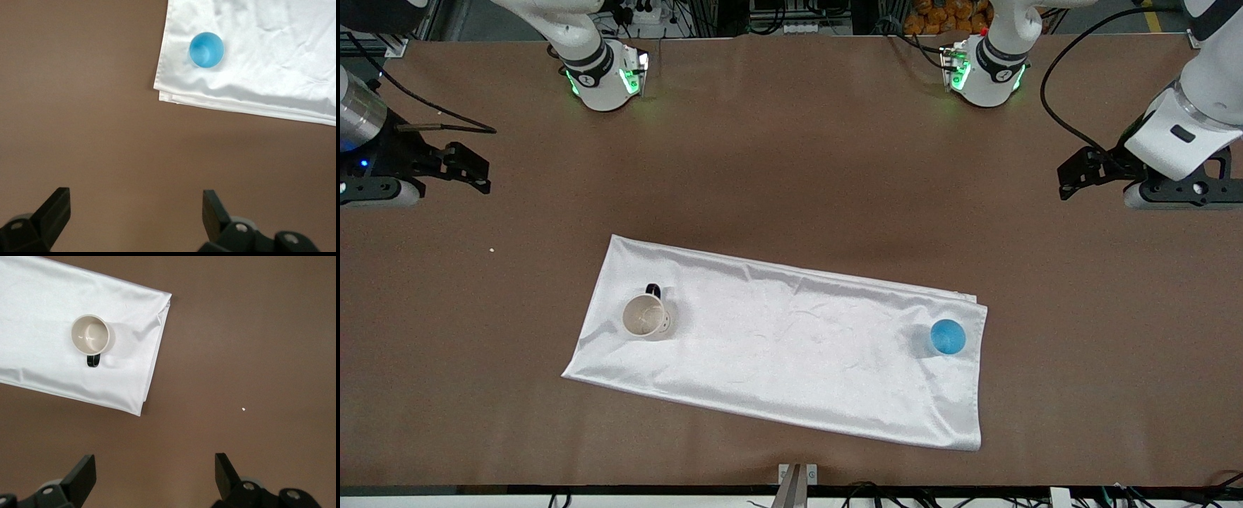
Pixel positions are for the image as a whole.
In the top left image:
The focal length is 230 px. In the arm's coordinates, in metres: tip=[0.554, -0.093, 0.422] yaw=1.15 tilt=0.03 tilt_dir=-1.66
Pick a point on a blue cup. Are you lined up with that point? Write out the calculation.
Blue cup: pixel (207, 49)
Where the gripper would land: (152, 122)
Gap right in the image ~ 0.123 m
Gap up in the image ~ 0.166 m
Image right, in the arm's axes = (cos(yaw), sin(yaw)) = (cos(1.15), sin(1.15)) = (0.408, 0.913)
Image up, in the arm's axes = (-sin(yaw), cos(yaw)) = (-0.913, 0.408)
Move = gap right * image right + gap up * image up = 0.123 * (0.408, 0.913) + 0.166 * (-0.913, 0.408) = (-0.101, 0.180) m
New position = tip + move = (0.554, -0.093) + (-0.101, 0.180) = (0.453, 0.087) m
Length of the move = sqrt((-0.101)**2 + 0.180**2) = 0.206 m
Lined up (within 0.02 m)? 0.206 >= 0.02, so no
